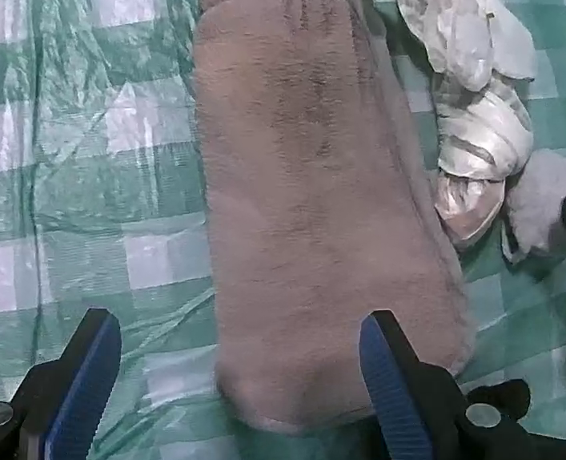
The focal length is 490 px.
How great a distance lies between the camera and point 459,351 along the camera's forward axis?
0.204 metres

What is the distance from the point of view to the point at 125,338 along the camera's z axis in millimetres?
195

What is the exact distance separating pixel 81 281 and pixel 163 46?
0.109 metres

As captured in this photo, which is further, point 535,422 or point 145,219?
point 535,422

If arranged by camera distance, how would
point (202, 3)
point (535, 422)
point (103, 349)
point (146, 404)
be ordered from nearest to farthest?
point (103, 349) < point (202, 3) < point (146, 404) < point (535, 422)

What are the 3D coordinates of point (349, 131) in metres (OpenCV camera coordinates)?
(0.025, -0.036, 0.181)

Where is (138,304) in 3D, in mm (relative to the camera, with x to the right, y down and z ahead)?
(-60, 32, 197)

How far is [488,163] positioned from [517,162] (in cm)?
1.6

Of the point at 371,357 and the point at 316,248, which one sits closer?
the point at 371,357

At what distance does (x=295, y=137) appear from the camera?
16.9 centimetres

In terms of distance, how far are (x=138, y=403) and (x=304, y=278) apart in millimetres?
91

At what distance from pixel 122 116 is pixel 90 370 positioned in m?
0.136

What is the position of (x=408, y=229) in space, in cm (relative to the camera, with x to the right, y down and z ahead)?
(5.1, 0.0, 19.5)

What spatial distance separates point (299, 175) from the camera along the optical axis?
0.563 ft

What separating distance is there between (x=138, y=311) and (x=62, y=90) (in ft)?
0.334

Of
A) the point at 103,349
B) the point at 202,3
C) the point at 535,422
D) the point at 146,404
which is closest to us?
the point at 103,349

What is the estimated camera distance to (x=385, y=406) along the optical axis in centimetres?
9.7

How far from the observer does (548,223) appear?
0.196 metres

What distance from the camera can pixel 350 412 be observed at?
0.195 m

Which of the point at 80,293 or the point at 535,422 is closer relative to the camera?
the point at 80,293

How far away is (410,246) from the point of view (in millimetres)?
195

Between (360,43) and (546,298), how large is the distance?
16.9 centimetres

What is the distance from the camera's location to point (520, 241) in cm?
20.6
